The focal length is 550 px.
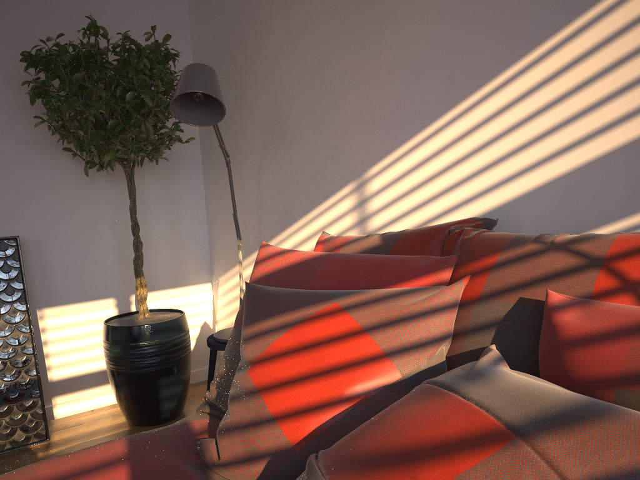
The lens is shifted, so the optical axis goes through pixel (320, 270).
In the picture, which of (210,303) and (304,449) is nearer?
(304,449)

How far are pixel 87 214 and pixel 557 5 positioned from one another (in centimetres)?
251

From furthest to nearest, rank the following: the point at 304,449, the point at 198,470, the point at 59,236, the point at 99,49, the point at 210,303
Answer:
the point at 210,303
the point at 59,236
the point at 99,49
the point at 198,470
the point at 304,449

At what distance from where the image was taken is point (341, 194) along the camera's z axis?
7.64 ft

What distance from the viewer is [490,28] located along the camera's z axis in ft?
5.41

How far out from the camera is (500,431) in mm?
722

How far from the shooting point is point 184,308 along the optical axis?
11.2ft

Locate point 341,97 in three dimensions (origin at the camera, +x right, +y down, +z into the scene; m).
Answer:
(0.09, -0.70, 2.25)

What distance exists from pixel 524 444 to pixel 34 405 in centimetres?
265

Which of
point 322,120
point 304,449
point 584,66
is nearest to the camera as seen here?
point 304,449

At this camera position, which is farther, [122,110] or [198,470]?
[122,110]

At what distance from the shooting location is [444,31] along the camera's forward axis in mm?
1788

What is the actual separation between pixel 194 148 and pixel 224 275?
31.5 inches

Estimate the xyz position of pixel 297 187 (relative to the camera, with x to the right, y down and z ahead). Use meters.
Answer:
(-0.11, -0.39, 2.59)

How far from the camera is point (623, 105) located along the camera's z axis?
1.37m

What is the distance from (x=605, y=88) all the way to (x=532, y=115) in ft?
0.70

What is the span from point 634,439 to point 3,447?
2.80m

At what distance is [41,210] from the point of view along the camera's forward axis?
9.55 ft

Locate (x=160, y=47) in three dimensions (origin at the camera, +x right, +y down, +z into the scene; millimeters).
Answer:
(-737, -1031, 2555)

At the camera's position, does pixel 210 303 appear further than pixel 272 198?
Yes

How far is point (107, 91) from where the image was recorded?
2420 millimetres

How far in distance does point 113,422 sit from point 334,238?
1.70 meters

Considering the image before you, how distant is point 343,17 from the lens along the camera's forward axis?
218cm
